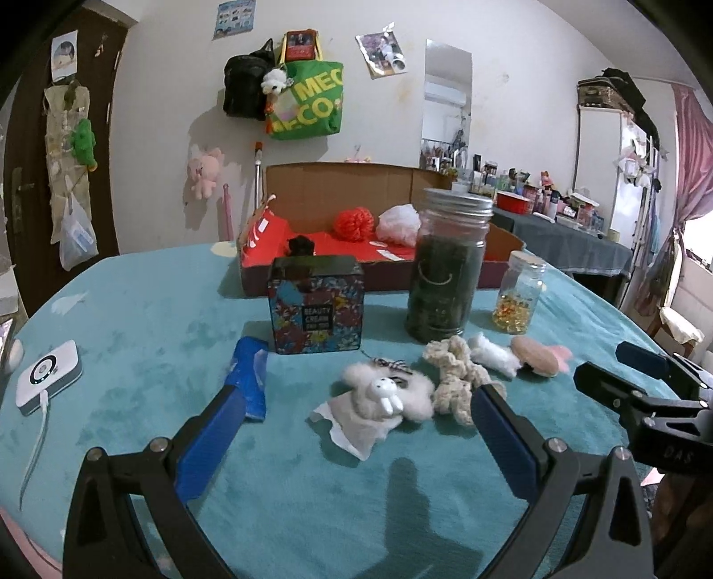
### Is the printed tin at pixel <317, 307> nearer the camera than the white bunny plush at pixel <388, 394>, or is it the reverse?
white bunny plush

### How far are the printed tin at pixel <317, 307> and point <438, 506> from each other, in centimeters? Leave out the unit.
14.9

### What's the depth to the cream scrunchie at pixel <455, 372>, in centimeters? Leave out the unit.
17.1

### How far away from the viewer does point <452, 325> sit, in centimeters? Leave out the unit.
22.0

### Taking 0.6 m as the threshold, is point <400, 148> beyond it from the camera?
Yes

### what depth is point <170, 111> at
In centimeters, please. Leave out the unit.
86.8

